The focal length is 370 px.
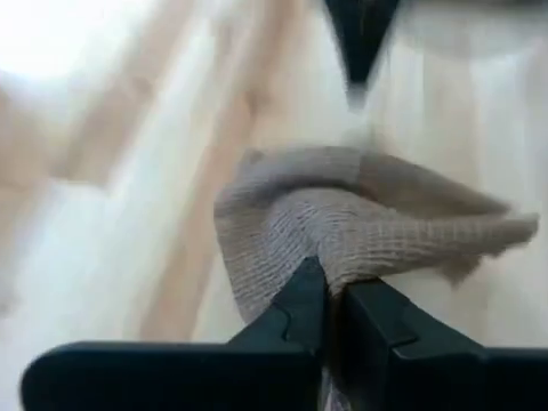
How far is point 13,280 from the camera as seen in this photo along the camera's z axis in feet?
0.743

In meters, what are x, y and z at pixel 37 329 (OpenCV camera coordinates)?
(-0.135, 0.070, 0.214)

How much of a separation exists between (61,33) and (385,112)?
0.291 meters

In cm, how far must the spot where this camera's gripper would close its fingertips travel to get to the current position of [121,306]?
15.9

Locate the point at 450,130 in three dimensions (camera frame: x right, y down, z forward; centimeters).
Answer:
(14.7, -6.2, 30.2)

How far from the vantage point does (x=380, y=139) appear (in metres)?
0.293

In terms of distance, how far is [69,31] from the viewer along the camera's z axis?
332 mm

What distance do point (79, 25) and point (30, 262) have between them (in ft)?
0.733

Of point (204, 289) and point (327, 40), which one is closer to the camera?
point (204, 289)

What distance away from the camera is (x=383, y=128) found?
11.76 inches

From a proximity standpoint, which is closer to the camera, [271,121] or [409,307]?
[409,307]

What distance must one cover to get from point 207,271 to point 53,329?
9.1cm

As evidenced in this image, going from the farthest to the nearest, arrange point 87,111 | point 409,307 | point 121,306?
1. point 87,111
2. point 121,306
3. point 409,307

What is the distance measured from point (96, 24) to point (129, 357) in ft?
1.248

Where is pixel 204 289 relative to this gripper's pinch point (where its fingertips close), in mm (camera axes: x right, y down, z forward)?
(-57, 32, 120)

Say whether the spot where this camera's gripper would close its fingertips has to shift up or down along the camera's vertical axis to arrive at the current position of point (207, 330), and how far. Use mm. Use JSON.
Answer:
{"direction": "down", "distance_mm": 53}

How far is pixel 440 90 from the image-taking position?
0.324 meters

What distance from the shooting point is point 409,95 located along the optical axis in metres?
0.318

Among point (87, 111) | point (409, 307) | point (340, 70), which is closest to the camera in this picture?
point (409, 307)

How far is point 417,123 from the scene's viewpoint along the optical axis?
30.3 cm

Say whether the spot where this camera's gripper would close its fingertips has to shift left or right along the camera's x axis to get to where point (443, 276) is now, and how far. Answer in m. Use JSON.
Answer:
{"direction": "right", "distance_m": 0.098}

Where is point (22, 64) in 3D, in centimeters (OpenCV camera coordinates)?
(-20.7, -11.6, 31.0)

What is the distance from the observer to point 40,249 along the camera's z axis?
23.6 centimetres

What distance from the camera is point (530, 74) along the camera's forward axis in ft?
1.119

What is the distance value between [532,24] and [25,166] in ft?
1.615

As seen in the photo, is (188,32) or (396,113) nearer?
(396,113)

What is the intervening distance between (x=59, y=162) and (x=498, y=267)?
0.315 m
